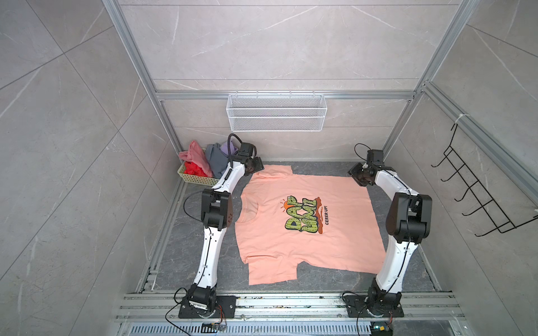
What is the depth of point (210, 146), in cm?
112.1
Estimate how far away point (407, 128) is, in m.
1.04
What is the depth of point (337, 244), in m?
0.91
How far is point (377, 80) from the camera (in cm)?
89.9
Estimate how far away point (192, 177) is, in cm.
107.1
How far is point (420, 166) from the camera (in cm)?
96.1
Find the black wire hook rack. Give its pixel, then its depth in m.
(451, 159), 0.783 m
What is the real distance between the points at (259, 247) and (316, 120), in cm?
65.8
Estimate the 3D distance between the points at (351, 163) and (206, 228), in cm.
91.3
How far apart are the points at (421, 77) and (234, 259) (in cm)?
112.6
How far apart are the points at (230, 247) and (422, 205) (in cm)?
72.7
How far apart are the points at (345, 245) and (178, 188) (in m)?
0.94
